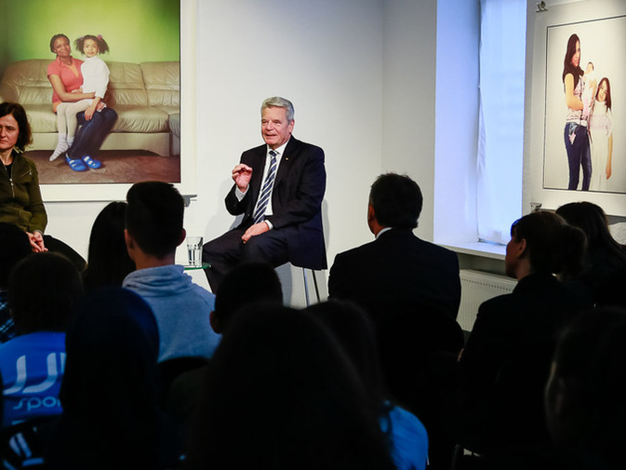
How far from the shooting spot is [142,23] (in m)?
7.40

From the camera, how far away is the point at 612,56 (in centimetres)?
573

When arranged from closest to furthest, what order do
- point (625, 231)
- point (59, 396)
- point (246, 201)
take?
point (59, 396), point (625, 231), point (246, 201)

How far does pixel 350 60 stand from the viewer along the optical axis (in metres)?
8.10

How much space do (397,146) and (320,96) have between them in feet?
2.62

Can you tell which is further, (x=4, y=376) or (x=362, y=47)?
(x=362, y=47)

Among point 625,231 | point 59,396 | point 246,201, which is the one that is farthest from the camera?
point 246,201

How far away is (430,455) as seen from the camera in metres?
3.77

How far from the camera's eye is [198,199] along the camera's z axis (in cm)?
768

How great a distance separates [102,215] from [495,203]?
4521 mm

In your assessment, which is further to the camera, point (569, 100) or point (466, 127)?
point (466, 127)

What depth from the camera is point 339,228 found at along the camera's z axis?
321 inches

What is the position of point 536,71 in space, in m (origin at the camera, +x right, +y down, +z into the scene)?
(1.54, -1.13, 6.46)

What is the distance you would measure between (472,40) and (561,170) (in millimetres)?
1865

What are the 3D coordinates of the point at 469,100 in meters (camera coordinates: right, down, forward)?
(1.28, -1.11, 7.66)

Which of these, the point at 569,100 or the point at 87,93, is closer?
the point at 569,100

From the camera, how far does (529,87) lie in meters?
6.58

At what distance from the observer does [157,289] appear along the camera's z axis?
2.93 m

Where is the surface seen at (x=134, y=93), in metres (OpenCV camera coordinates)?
(-1.45, -1.15, 7.41)

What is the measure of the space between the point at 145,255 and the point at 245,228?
376 centimetres

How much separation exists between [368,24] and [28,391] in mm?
6442

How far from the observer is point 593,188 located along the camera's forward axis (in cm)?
589

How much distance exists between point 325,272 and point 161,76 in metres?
2.21
